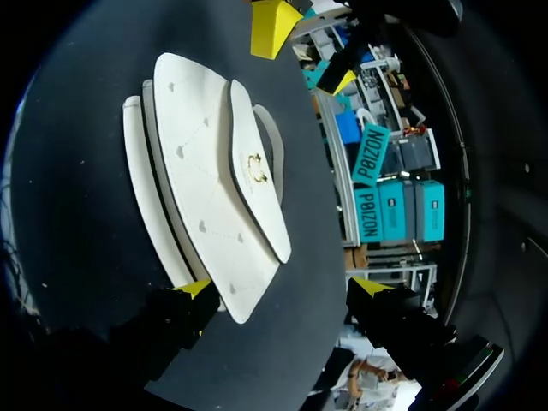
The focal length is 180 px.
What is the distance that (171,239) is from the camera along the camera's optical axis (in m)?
0.13

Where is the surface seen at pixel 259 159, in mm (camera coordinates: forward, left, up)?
(174, 23, 53)

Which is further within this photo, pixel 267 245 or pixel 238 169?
pixel 267 245

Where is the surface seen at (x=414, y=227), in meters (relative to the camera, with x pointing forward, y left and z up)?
(0.895, -0.799, -0.088)

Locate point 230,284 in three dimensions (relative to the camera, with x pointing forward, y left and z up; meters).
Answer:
(0.124, 0.039, -0.053)

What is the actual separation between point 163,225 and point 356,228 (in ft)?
3.48

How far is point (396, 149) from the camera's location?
1.09 meters

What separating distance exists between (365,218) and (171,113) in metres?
1.12

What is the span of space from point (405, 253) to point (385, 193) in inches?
87.43

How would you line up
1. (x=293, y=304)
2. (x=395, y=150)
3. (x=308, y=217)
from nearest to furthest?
(x=293, y=304) < (x=308, y=217) < (x=395, y=150)

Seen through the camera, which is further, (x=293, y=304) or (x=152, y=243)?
(x=293, y=304)

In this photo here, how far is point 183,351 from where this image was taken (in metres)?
0.12

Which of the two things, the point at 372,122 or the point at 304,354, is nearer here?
the point at 304,354

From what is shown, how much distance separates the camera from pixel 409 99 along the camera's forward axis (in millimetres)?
1809

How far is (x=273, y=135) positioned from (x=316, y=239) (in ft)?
0.82

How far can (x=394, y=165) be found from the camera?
1.13 m

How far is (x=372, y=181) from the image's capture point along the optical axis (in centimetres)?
93.1

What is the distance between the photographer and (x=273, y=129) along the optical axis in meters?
0.28

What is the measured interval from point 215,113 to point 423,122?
9.596ft

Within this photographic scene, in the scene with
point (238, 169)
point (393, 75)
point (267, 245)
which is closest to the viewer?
point (238, 169)

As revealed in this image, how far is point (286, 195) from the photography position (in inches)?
12.50

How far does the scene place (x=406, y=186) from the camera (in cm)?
86.6

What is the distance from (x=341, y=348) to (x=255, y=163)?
158.1 cm
